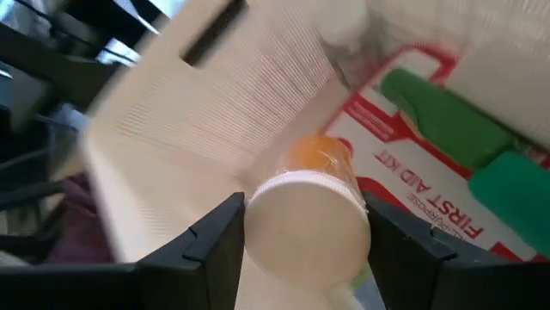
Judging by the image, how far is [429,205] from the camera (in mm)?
229

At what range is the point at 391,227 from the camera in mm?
78

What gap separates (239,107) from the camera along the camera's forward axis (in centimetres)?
31.4

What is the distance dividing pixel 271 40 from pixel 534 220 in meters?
0.26

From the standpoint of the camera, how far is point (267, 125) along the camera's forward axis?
0.36 m

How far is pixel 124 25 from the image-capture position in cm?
72.2

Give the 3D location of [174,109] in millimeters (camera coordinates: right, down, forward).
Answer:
(-105, -42, 270)

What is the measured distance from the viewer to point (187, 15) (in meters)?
0.23

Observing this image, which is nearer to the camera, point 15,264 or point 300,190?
point 300,190

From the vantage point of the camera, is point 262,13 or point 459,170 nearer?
point 459,170

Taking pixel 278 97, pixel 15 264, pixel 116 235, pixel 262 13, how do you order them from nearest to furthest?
pixel 116 235 → pixel 262 13 → pixel 278 97 → pixel 15 264

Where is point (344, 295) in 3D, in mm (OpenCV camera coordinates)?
(67, 154, 301)

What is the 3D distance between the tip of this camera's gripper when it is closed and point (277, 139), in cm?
28.0

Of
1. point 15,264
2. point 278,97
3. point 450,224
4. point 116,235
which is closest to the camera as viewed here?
point 116,235

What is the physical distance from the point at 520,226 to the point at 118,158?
30.6 centimetres

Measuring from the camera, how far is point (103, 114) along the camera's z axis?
0.748 feet

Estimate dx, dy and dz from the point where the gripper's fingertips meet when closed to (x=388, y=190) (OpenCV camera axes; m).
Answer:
(0.083, 0.015, 0.139)

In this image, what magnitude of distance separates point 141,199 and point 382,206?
0.19 metres

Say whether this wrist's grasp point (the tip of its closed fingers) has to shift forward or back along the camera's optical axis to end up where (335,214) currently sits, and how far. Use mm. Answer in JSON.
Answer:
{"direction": "back", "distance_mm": 21}

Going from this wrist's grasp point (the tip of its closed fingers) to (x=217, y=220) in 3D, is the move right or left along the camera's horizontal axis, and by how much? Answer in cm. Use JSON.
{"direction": "left", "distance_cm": 2.9}

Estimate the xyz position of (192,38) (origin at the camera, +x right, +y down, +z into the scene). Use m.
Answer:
(-0.077, -0.098, 0.239)

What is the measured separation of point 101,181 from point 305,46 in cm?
23.7

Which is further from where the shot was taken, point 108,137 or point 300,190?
point 108,137

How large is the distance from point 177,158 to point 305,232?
0.24 meters

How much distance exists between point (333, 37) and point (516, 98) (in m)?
0.17

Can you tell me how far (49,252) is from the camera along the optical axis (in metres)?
0.59

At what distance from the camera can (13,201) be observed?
49.5 centimetres
